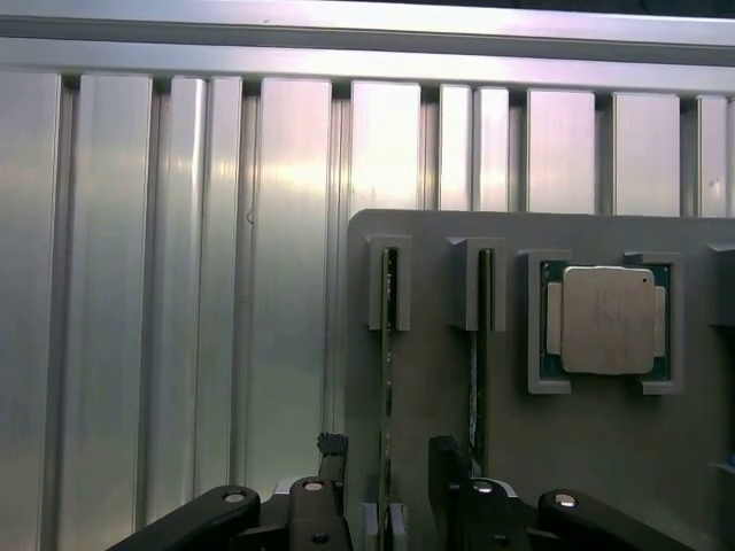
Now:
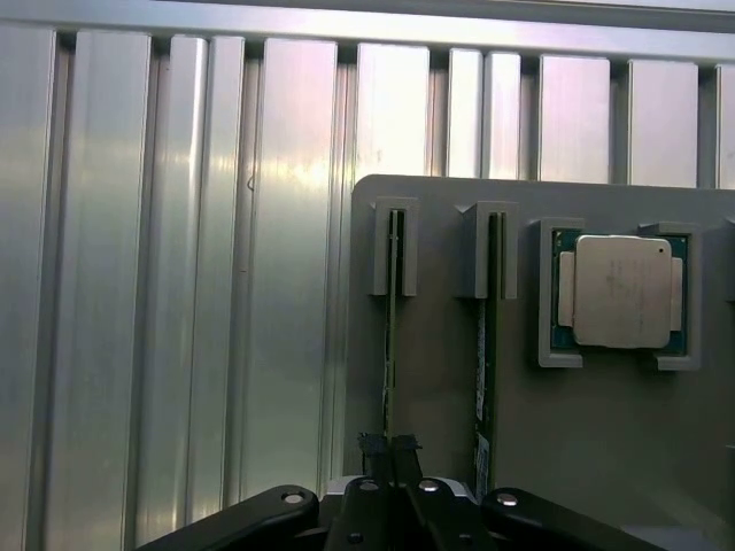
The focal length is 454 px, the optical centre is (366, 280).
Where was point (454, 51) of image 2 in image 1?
[444, 86]
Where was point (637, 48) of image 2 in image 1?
[621, 82]
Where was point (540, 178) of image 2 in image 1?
[529, 204]
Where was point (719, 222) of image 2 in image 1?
[701, 249]
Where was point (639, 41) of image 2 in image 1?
[622, 75]
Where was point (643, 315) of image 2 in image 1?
[628, 342]
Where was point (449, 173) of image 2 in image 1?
[441, 201]
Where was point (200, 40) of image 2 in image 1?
[199, 81]
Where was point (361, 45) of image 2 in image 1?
[354, 82]
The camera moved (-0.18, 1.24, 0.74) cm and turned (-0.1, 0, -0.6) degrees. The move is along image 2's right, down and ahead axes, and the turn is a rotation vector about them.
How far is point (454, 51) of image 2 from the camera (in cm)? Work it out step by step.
Same point in image 1: (444, 86)
Lens distortion: small
Without the rotation = (444, 86) rotated by (0.1, 0, 0.6) degrees = (446, 86)
Shift in y = 86 − 51 = 35 px
Pixels from centre = 86 − 280 = -194 px
Depth = (focal length × move down − pixels from centre × move ahead) / shift = (454 × 1.24 − (-194) × 0.74) / 35 = (562.96 − (-143.56)) / 35 = 706.52 / 35 = 20.2 cm
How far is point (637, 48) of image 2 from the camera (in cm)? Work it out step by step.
Same point in image 1: (621, 82)
Lens distortion: small
Without the rotation = (621, 82) rotated by (0.1, 0, 0.6) degrees = (623, 84)
Shift in y = 84 − 48 = 36 px
Pixels from centre = 84 − 280 = -196 px
Depth = (focal length × move down − pixels from centre × move ahead) / shift = (454 × 1.24 − (-196) × 0.74) / 36 = (562.96 − (-145.04)) / 36 = 708 / 36 = 19.7 cm
